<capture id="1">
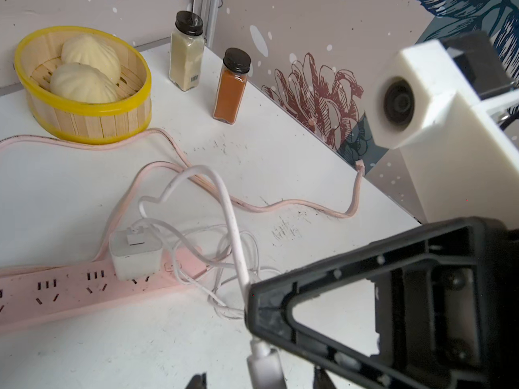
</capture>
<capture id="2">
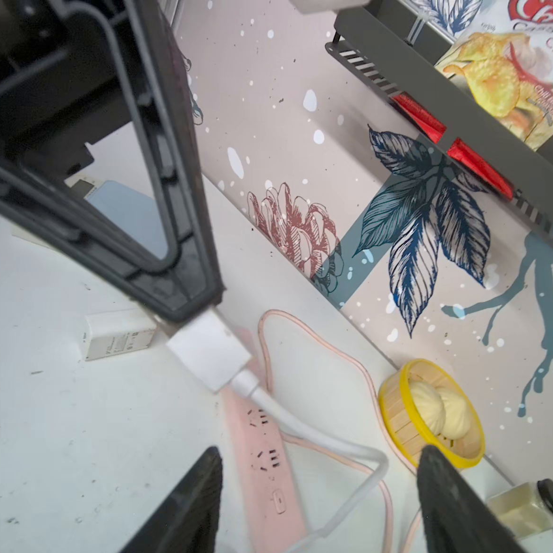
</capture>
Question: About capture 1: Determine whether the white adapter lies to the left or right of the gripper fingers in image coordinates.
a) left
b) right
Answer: a

